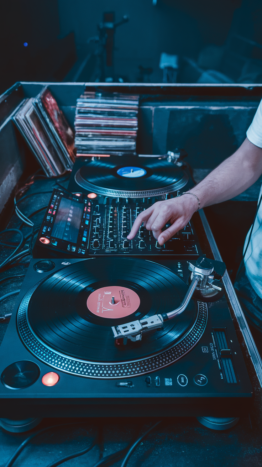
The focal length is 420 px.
What is the true length of the rubber foot at (218, 422), not its size in pixels in cm? A rough figure will do. Digits only. -> 6
Do you know how wide the stack of vinyl record at (46, 132) is in cm? A rough figure will do. Digits only. -> 15
